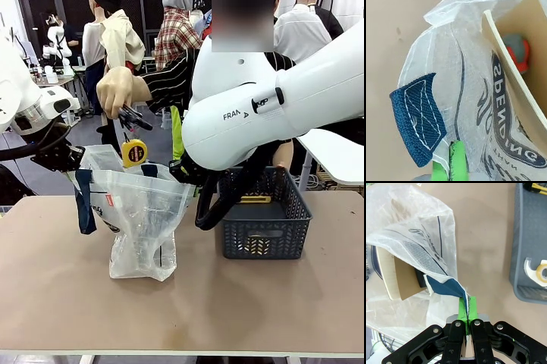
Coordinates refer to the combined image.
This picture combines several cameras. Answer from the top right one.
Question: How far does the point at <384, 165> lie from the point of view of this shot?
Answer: 36.7 centimetres

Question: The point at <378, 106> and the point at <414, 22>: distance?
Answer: 12.7 centimetres

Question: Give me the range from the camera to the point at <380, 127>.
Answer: 36.7 centimetres

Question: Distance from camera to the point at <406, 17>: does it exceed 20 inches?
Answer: nope

